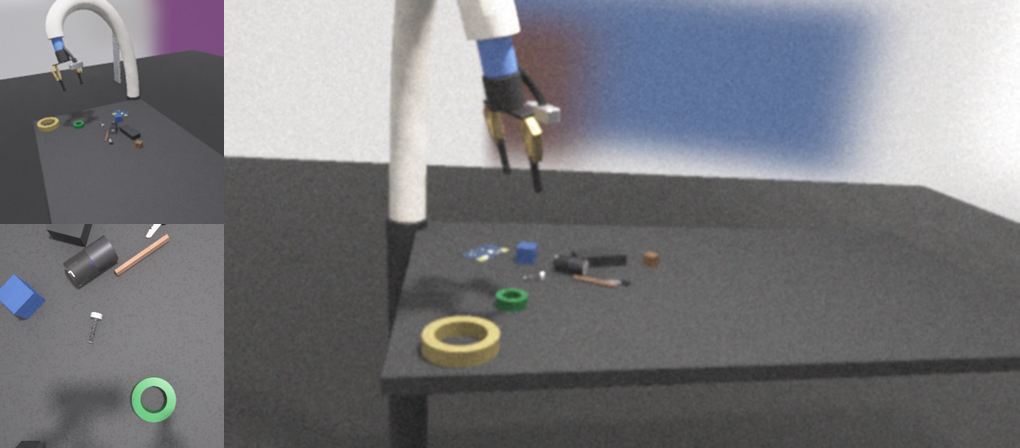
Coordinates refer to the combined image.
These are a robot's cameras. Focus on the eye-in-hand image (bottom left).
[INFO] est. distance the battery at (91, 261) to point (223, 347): 19 cm
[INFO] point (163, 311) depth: 31 cm
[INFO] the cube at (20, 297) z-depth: 30 cm
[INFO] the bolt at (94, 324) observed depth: 31 cm
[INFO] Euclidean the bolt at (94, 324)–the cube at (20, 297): 9 cm
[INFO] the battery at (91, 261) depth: 30 cm
